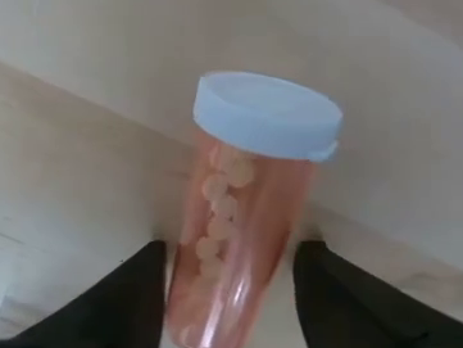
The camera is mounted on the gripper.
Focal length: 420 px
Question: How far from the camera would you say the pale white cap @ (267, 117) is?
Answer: Somewhere near 7.7 cm.

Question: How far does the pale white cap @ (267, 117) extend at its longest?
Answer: close to 3.0 cm

